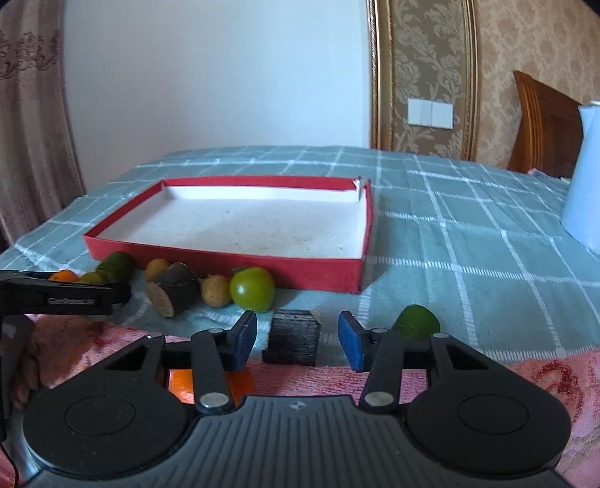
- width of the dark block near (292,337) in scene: 2.9 cm
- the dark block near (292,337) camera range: 15.4 cm
